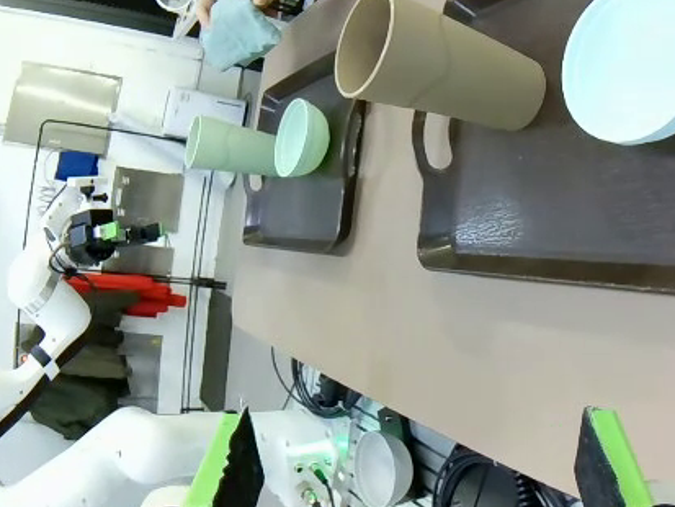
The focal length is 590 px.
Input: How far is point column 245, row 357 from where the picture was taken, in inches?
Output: 150
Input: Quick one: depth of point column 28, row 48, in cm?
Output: 371
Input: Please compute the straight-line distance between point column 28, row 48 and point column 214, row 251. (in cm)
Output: 210
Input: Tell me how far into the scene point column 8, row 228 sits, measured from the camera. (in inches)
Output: 151
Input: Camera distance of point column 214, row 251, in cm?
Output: 454
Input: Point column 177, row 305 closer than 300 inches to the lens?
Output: Yes.
